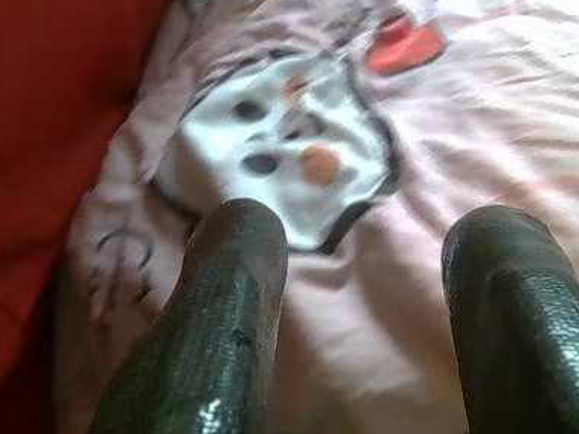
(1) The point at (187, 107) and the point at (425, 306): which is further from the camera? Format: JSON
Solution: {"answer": "point at (187, 107)"}
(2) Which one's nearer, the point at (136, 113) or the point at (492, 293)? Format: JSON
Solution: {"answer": "point at (492, 293)"}
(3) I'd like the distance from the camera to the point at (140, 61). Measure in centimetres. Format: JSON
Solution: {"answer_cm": 55}
